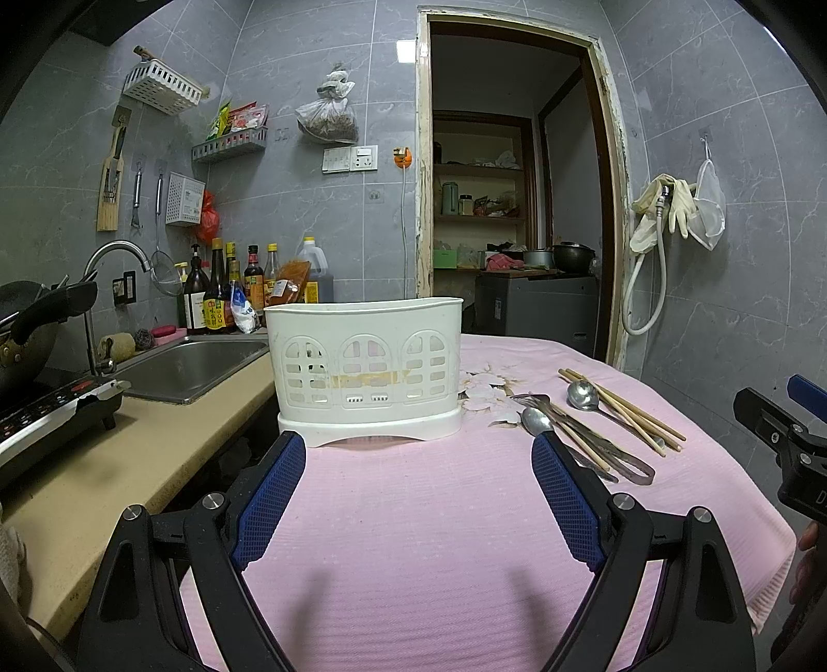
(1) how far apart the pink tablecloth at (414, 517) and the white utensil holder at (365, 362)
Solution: 13.5 cm
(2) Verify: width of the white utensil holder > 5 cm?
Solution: yep
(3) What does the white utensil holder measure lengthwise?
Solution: 17.6 cm
